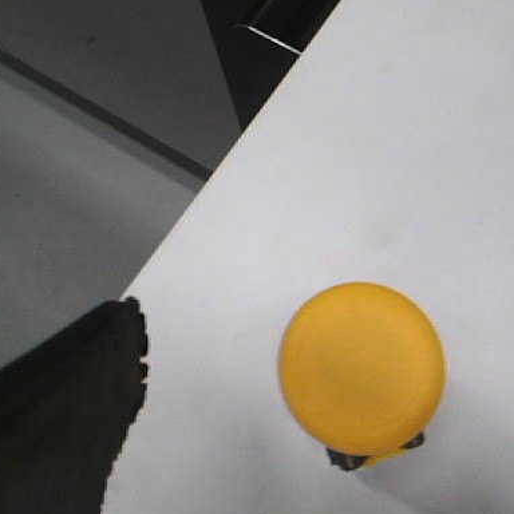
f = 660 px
For this image, determine the depth of the yellow button. A rough figure will do.
around 15 cm
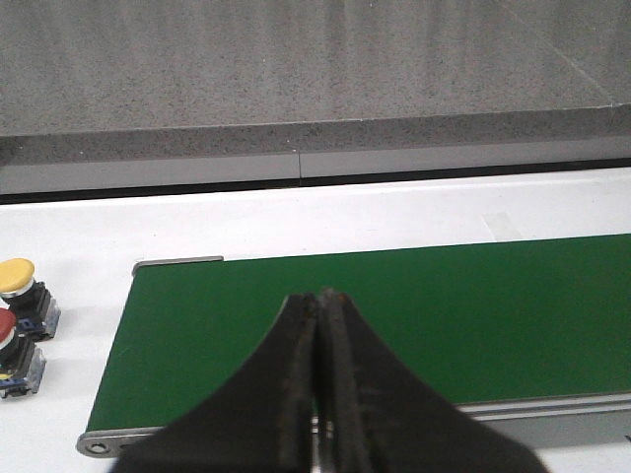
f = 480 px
For this image, determine the depth of the red button at pixel x=7, y=319. A rough figure will do.
around 38 cm
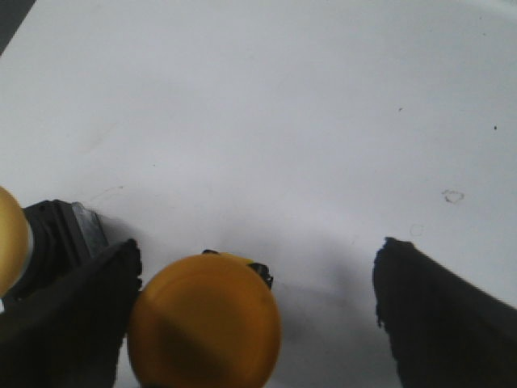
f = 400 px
For this image, determine the depth of the yellow button at pixel x=203, y=331. A rough figure will do.
around 10 cm
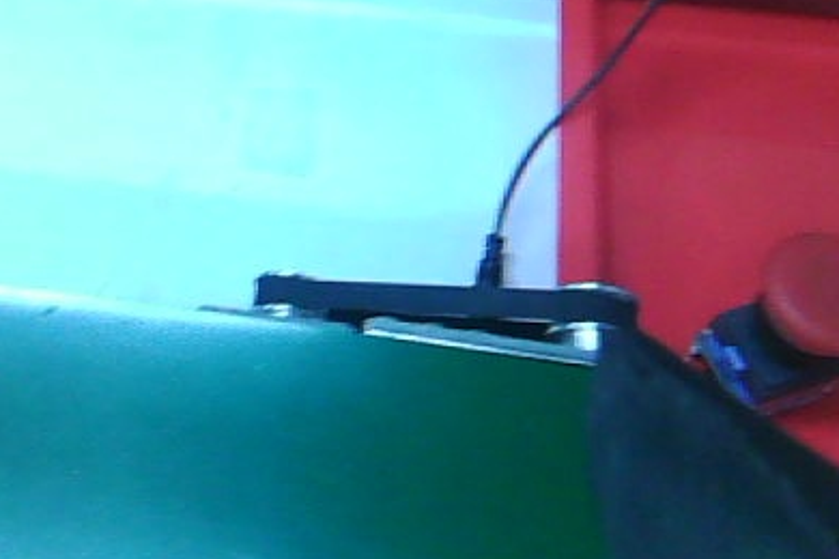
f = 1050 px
For this image, determine the depth of the red tray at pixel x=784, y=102. A rough figure will do.
around 42 cm
